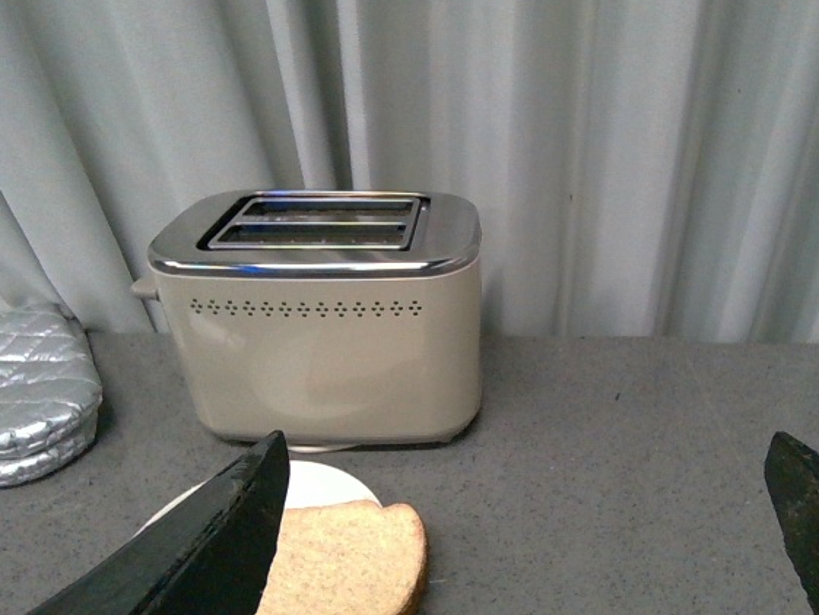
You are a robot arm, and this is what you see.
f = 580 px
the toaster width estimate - 24 cm
